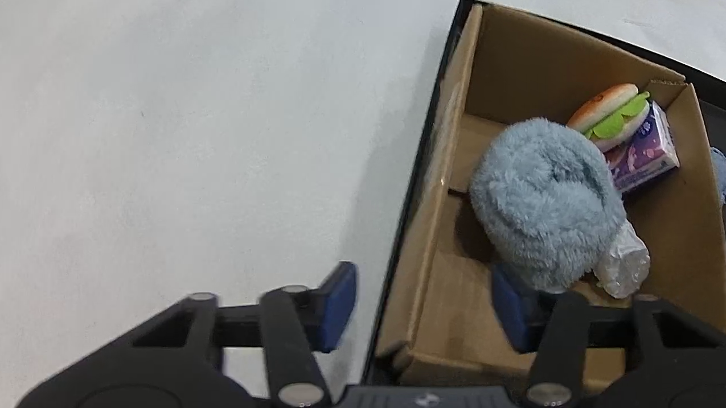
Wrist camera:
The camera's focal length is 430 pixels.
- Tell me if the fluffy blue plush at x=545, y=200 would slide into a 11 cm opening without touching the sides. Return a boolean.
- true
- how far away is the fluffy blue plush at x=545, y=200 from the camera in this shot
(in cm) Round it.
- approx. 20 cm
